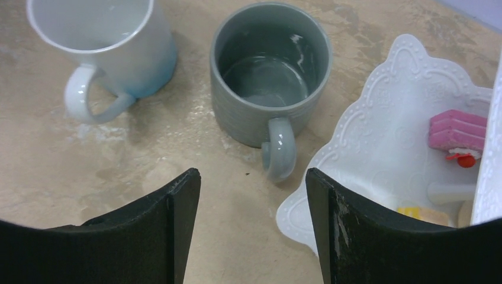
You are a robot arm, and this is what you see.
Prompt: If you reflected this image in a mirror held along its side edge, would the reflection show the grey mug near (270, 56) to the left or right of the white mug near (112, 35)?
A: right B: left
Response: B

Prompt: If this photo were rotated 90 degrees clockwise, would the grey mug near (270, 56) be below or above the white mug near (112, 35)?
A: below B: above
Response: A

